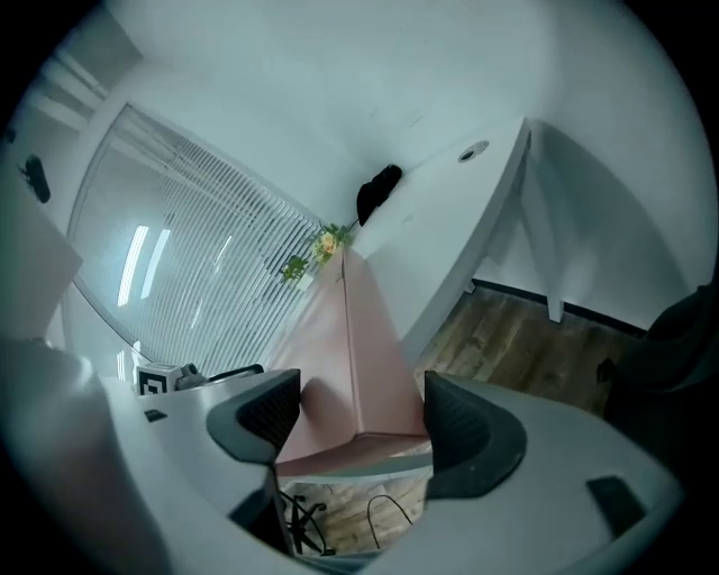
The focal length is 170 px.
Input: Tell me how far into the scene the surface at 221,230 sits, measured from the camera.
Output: 56.7cm
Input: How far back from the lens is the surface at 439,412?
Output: 6.3cm
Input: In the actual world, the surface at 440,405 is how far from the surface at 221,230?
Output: 84.3cm
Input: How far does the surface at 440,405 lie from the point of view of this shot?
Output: 6.4cm
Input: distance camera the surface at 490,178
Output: 15.8cm
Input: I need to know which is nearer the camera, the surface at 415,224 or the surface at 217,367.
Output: the surface at 415,224
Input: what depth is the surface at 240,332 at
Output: 67.0cm
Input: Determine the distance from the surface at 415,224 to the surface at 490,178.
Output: 12.8cm
